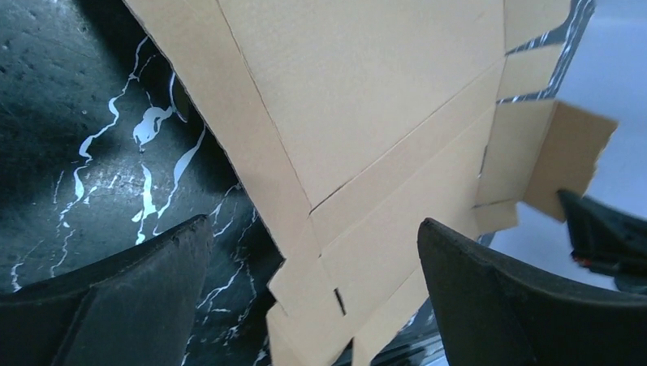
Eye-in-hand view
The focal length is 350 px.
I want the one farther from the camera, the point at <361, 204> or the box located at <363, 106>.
That would be the point at <361, 204>.

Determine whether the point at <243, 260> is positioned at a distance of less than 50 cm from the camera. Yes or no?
Yes

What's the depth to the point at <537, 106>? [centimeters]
It's about 39.8 cm away.

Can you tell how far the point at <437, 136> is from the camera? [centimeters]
36.4 cm.

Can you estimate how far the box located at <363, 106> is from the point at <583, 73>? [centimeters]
Best guess: 72.9 cm.

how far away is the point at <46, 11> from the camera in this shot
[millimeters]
Depth: 133 mm.

